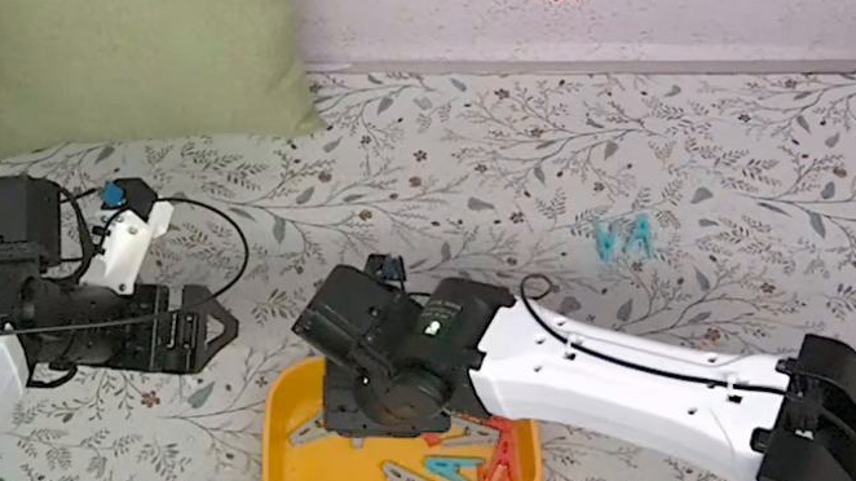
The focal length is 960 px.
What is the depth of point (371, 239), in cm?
107.9
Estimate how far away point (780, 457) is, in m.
0.473
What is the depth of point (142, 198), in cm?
77.0
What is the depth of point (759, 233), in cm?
108.6
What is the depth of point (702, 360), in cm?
53.3
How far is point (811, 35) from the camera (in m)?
1.264
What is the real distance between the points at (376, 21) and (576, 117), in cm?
28.3
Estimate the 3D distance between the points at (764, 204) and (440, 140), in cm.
38.6
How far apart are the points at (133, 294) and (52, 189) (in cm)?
10.4
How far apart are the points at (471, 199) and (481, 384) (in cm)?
53.6
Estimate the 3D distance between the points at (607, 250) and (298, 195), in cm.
35.6
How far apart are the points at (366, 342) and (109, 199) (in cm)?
24.8
